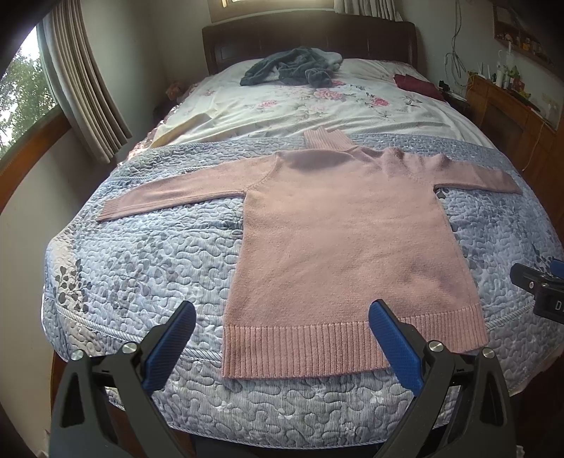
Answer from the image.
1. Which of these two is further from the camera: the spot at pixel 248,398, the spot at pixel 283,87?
the spot at pixel 283,87
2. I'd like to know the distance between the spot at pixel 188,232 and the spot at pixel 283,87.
98.4 centimeters
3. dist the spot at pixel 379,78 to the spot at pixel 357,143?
95.1 centimeters
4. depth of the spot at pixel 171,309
31.7 centimeters
